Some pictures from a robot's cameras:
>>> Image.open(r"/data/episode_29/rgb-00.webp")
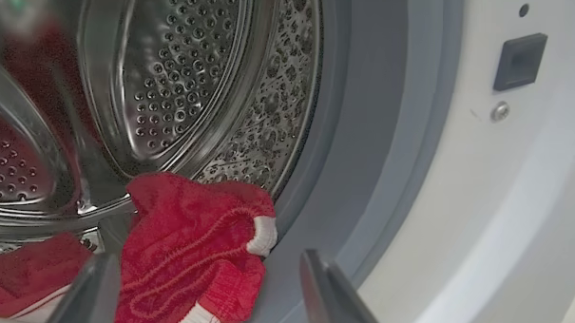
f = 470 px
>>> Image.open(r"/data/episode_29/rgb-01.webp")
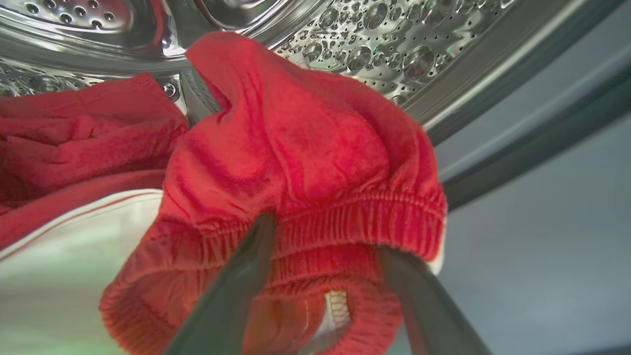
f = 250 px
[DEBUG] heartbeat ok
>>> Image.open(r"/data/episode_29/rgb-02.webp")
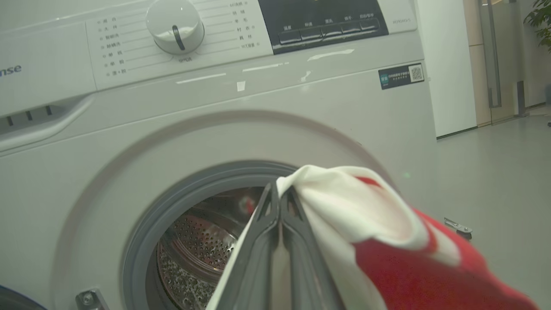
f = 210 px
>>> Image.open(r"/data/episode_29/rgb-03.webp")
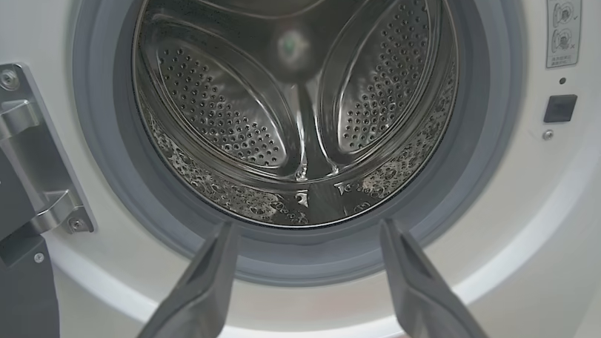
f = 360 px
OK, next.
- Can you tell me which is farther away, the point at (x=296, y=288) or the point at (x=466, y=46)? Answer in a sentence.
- The point at (x=296, y=288), it's more distant.
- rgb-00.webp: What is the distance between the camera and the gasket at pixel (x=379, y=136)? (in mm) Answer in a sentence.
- Its depth is about 213 millimetres.
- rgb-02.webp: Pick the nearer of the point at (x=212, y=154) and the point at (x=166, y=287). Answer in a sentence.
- The closer one is the point at (x=212, y=154).
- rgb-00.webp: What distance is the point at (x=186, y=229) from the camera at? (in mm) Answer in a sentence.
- It's about 270 millimetres away.
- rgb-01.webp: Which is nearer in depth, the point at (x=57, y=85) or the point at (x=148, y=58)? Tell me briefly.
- Closer: the point at (x=57, y=85)
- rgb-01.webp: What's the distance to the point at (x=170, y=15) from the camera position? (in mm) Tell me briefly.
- Roughly 260 millimetres from the viewpoint.
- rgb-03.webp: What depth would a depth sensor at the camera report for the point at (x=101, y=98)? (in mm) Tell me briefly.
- Somewhere near 268 millimetres.
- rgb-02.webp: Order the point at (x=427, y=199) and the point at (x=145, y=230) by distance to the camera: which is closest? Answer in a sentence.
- The point at (x=145, y=230) is in front.
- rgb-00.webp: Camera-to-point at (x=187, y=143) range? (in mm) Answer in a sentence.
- The camera is 514 millimetres from the point at (x=187, y=143).
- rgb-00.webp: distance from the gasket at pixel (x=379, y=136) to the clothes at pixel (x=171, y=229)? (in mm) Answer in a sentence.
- I'd say 135 millimetres.
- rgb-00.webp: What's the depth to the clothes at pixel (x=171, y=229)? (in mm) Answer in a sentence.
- It's about 275 millimetres away.
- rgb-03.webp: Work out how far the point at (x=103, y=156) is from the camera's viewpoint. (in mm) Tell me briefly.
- 291 millimetres.
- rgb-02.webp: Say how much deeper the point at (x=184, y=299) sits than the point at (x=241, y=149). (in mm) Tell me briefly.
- by 79 millimetres
